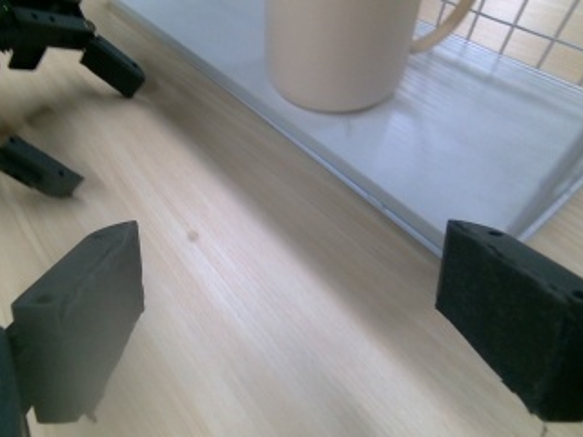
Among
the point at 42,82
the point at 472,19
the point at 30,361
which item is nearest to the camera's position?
the point at 30,361

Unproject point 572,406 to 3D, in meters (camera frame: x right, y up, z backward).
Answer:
(0.049, -0.033, -0.074)

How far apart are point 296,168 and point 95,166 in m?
0.12

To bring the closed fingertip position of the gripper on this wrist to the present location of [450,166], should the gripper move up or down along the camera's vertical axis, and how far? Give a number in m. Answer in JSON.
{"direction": "up", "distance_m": 0.033}

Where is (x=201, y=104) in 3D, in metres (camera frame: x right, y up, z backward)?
(-0.062, 0.078, -0.267)

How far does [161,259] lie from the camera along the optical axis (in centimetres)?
19.1

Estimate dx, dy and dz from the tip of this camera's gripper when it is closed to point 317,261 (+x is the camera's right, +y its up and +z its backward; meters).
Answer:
(0.014, -0.014, -0.079)

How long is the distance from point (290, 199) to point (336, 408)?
4.17 inches

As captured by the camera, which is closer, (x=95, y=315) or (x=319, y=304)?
(x=95, y=315)

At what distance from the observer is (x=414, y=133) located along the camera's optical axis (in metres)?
0.23

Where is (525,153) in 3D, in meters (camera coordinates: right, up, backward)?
(0.122, 0.034, -0.218)

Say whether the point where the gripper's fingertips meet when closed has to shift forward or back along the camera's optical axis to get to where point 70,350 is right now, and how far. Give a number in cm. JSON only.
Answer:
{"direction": "back", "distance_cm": 5.0}

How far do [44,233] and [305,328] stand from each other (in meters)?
0.14

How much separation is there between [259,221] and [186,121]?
97 mm

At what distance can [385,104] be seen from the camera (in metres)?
0.24

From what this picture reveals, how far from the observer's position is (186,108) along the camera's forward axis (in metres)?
0.27

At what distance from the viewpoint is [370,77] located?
218 mm

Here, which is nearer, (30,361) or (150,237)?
(30,361)

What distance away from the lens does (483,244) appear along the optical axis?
8.8 centimetres

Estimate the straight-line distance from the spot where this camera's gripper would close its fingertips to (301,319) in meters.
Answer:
0.07

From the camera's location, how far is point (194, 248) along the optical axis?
195 mm

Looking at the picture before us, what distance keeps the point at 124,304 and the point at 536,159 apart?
0.21 meters

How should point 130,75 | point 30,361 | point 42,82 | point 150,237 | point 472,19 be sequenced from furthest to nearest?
point 472,19
point 42,82
point 130,75
point 150,237
point 30,361

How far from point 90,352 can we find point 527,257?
8.6 centimetres

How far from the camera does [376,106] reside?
24.1 centimetres

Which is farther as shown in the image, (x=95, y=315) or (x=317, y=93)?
(x=317, y=93)

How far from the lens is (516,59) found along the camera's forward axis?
11.28 inches
